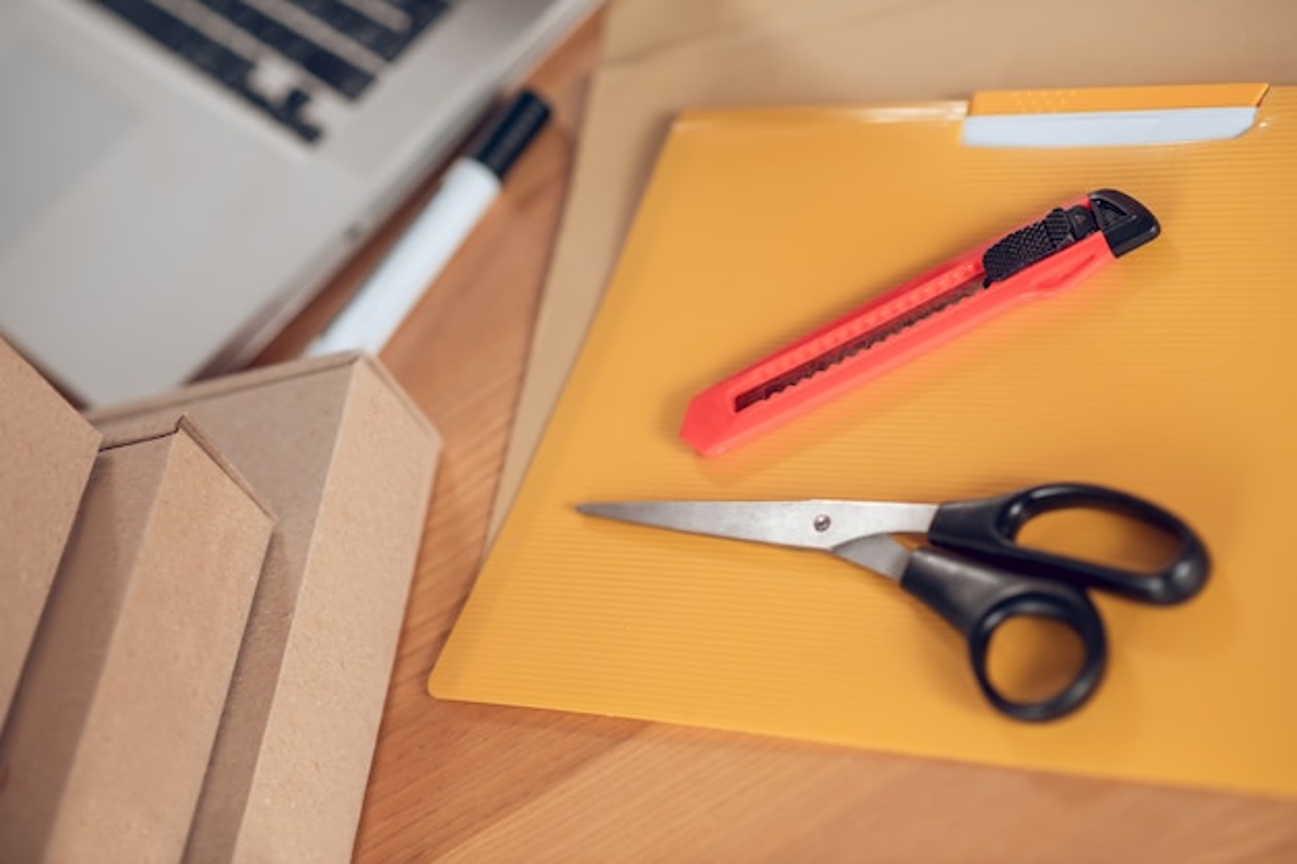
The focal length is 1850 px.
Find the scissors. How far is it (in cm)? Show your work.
Location: (962, 564)
Endpoints: (577, 508), (1192, 595)
Size in pixels = √((1192 - 577)² + (595 - 508)²) = 621 px
True size ≈ 15.6 cm
Depth = focal length · true size / size in pixels = 1850 · 15.6 / 621 = 46.5 cm
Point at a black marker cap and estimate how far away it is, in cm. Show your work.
Location: (512, 133)
Endpoints: (485, 166), (539, 98)
Size in pixels = √((539 - 485)² + (166 - 98)²) = 87 px
True size ≈ 2.9 cm
Depth = focal length · true size / size in pixels = 1850 · 2.9 / 87 = 61.7 cm
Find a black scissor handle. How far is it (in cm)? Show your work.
Location: (1026, 504)
Endpoints: (935, 516), (1211, 566)
Size in pixels = √((1211 - 935)² + (566 - 516)²) = 280 px
True size ≈ 7.0 cm
Depth = focal length · true size / size in pixels = 1850 · 7.0 / 280 = 46.2 cm
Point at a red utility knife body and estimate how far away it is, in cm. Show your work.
Location: (916, 318)
Endpoints: (680, 434), (1140, 206)
Size in pixels = √((1140 - 680)² + (434 - 206)²) = 513 px
True size ≈ 14.1 cm
Depth = focal length · true size / size in pixels = 1850 · 14.1 / 513 = 50.8 cm
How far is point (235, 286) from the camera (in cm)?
60.5
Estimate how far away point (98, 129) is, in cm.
64.9
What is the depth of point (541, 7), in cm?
61.8
